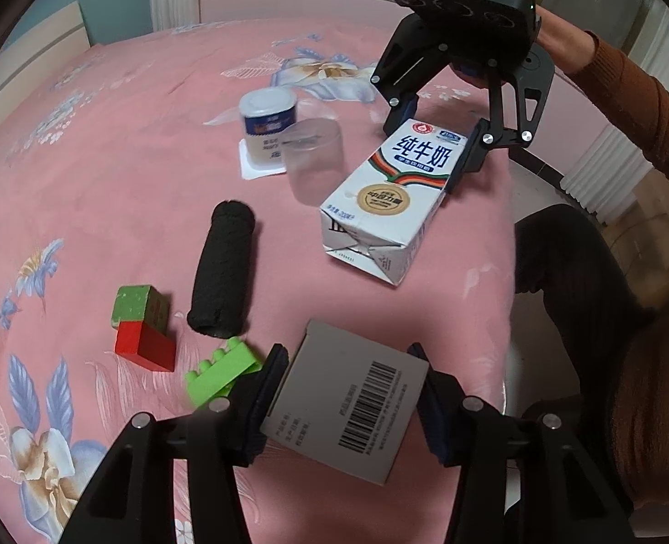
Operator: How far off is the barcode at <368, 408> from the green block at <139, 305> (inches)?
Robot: Around 5.8 inches.
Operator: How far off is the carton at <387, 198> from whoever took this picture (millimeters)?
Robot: Around 135 millimeters.
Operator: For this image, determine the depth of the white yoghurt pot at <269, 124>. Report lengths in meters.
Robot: Around 0.188 meters.
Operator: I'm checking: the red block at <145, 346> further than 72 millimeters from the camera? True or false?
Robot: True.
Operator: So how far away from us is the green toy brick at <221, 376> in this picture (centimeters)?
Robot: Around 12.9 centimeters.
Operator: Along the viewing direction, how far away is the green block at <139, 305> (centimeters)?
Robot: Around 14.0 centimeters.
